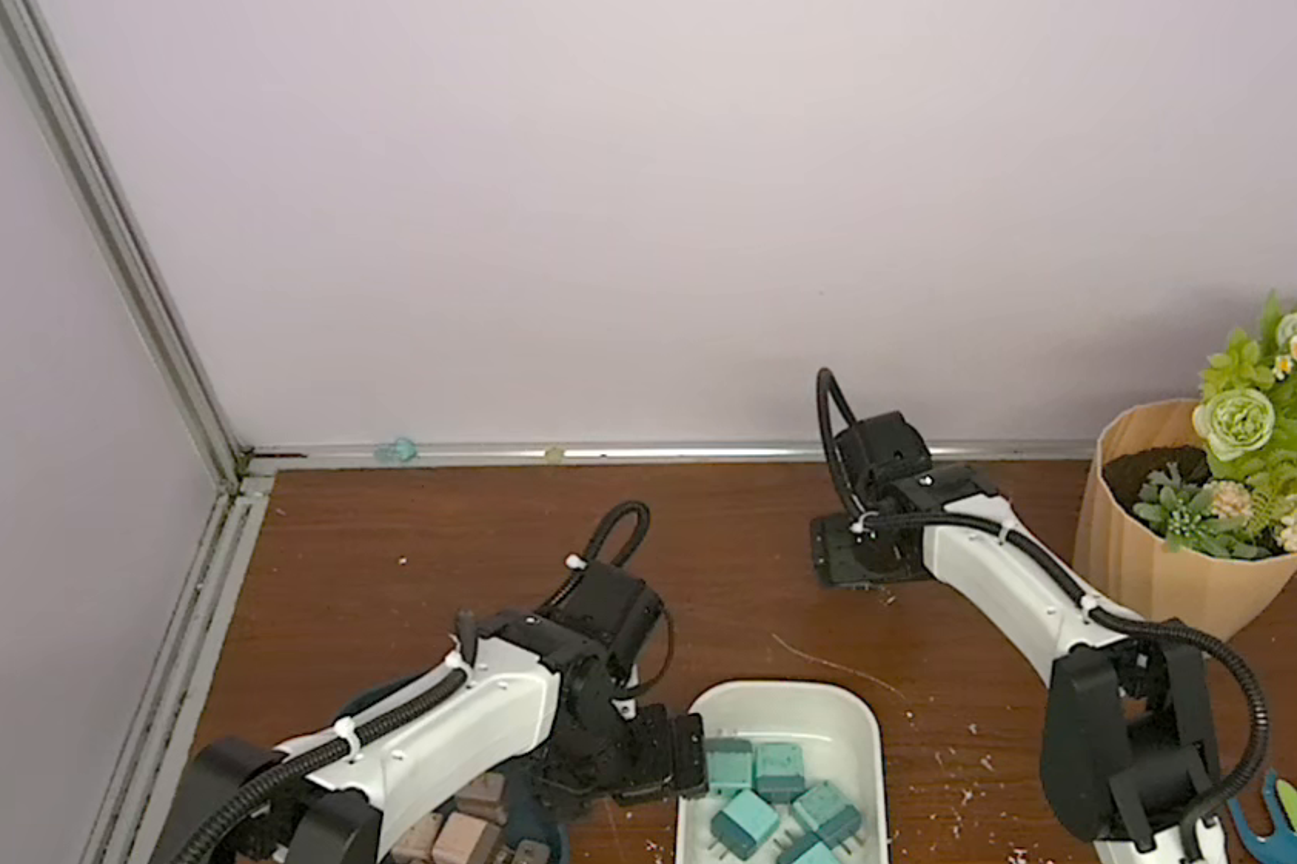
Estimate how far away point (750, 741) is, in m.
0.993
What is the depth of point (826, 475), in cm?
90.8
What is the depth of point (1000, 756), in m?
0.993
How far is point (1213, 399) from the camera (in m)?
0.884
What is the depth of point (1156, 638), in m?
0.689
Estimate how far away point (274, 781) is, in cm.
51.6
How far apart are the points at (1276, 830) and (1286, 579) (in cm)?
21.3
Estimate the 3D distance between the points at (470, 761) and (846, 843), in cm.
42.7
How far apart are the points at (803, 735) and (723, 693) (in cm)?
9.4
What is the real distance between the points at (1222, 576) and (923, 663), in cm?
27.1
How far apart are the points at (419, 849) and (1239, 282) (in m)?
0.925
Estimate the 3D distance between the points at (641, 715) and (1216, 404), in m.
0.515
